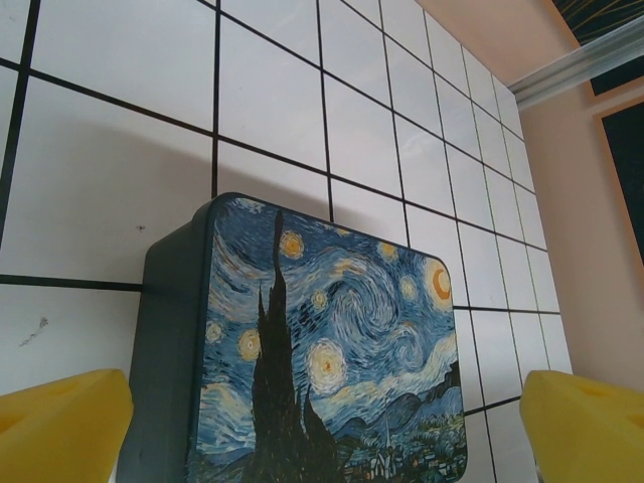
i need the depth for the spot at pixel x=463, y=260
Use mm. 439 millimeters, roughly.
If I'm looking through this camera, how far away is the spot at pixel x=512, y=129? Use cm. Depth: 66.8 centimeters.
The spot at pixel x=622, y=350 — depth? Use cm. Roughly 59.1 centimeters from the viewpoint.
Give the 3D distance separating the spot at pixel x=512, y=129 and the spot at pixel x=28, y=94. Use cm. Looks like 68.0 centimeters.
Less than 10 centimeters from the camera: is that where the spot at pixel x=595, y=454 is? yes
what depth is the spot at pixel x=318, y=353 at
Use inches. It's roughly 6.7 inches from the lens.
